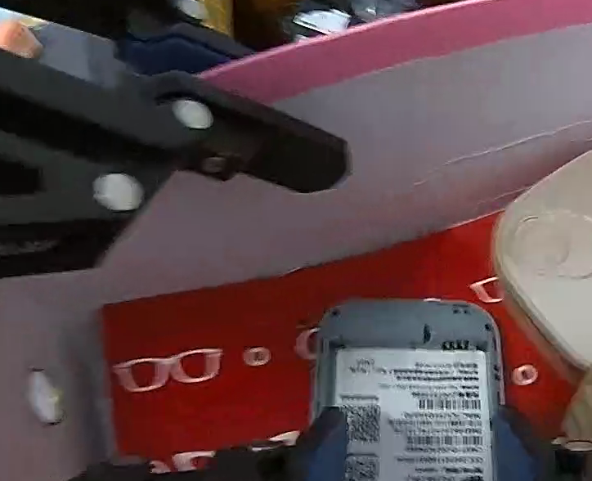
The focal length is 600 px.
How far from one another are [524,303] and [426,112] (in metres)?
0.066

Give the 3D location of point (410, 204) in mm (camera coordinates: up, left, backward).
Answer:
(13, -39, -207)

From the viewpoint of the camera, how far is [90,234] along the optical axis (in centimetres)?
10.6

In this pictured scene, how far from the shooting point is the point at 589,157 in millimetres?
191

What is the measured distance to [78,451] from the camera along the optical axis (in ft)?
0.608

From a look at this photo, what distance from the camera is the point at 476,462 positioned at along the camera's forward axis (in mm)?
125

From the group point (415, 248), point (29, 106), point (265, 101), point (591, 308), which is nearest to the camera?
point (29, 106)

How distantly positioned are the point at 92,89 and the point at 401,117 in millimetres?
90

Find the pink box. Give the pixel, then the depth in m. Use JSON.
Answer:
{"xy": [508, 4], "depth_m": 0.137}

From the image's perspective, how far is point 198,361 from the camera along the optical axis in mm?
202

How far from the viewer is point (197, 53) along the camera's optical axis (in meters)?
0.136

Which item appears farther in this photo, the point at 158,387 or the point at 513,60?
the point at 158,387

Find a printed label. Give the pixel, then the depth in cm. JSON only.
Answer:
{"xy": [409, 414], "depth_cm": 13.3}

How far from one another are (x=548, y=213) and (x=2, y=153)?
0.161 metres

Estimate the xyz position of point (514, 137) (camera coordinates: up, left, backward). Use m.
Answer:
(0.034, -0.070, -0.188)

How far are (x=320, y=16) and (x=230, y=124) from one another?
29.30 inches

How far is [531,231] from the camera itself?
18.5 cm

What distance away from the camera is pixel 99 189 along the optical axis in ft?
0.344

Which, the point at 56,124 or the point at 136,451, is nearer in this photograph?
the point at 56,124
